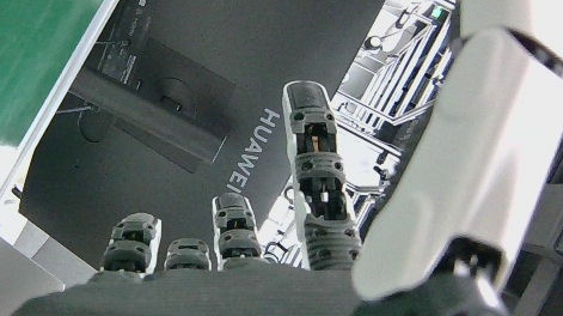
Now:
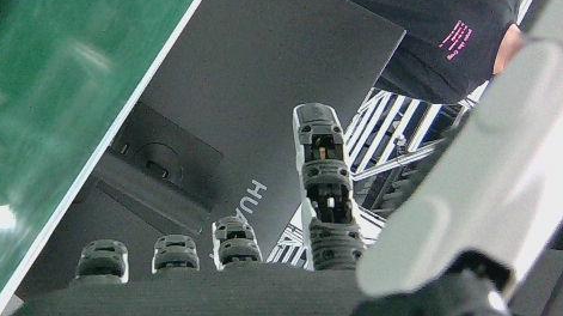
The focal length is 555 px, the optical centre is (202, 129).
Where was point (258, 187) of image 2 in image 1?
[271, 115]
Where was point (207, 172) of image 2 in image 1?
[220, 103]
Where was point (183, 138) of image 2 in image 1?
[194, 71]
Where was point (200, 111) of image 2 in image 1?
[209, 43]
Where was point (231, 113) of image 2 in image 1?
[239, 41]
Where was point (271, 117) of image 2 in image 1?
[280, 43]
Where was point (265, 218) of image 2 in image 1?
[280, 144]
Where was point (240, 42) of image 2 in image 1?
out of view
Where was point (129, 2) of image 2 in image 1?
out of view
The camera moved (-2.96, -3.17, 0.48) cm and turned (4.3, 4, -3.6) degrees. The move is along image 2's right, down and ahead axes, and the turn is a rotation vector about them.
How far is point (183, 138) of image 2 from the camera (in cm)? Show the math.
Same point in image 1: (194, 71)
Lens distortion: small
With the camera's turn undone = (194, 71) rotated by (-4.3, -4, 3.6) degrees = (158, 111)
Parallax in y = 111 - 138 = -27 px
Pixels from centre = 111 - 129 = -18 px
Depth = (focal length * move down - pixels from centre * move ahead) / parallax = (555 * (-3.17) - (-18) * 0.48) / (-27) = (-1759.35 - (-8.64)) / (-27) = -1750.71 / (-27) = 64.8 cm
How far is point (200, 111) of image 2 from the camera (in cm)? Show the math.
Same point in image 1: (209, 43)
Lens distortion: small
With the camera's turn undone = (209, 43) rotated by (-4.3, -4, 3.6) degrees = (174, 85)
Parallax in x = 174 - 200 = -26 px
Pixels from centre = 174 - 202 = -28 px
Depth = (focal length * move right - pixels from centre * move ahead) / parallax = (555 * (-2.96) - (-28) * 0.48) / (-26) = (-1642.8 - (-13.44)) / (-26) = -1629.36 / (-26) = 62.7 cm
